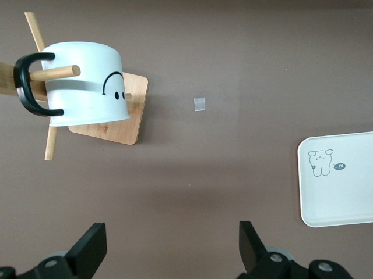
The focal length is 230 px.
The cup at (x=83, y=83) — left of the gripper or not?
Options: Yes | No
Yes
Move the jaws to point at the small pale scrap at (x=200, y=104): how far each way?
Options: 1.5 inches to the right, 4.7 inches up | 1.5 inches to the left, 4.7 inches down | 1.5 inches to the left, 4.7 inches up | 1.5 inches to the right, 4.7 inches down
1.5 inches to the right, 4.7 inches up
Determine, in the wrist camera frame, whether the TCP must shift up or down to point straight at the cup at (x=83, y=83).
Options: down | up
up
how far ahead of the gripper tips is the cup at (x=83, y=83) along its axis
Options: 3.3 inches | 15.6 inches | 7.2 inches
3.3 inches
